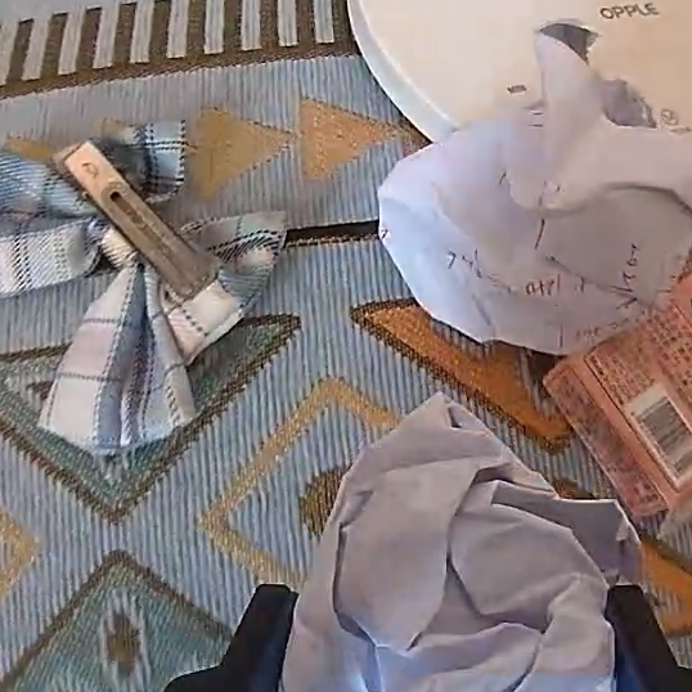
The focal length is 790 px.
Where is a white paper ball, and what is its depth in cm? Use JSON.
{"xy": [553, 228], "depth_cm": 14.1}
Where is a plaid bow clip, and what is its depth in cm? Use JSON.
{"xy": [121, 274], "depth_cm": 15.9}
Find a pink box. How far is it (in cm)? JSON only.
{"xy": [675, 380], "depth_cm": 16.9}
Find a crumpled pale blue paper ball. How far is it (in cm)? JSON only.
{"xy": [459, 638], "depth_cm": 9.2}
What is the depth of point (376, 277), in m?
0.184
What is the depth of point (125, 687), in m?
0.146
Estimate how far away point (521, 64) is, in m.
0.192
